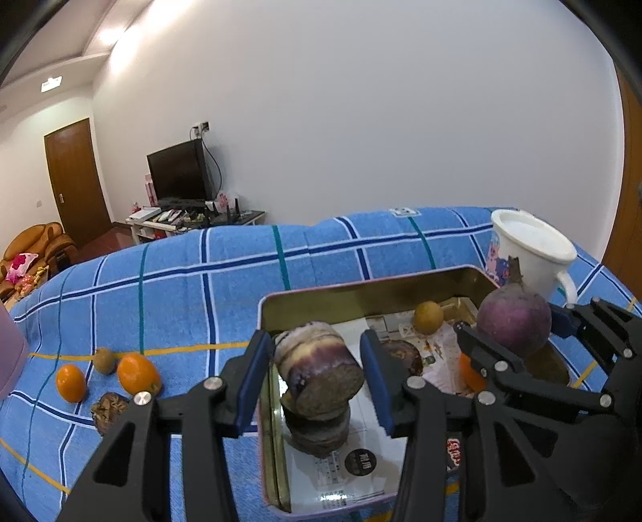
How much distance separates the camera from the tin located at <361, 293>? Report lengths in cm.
It's 19.7 cm away.
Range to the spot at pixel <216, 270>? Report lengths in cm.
22.8 cm or so.
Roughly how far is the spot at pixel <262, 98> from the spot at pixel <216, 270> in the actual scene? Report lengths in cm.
My estimate is 132.2 cm.
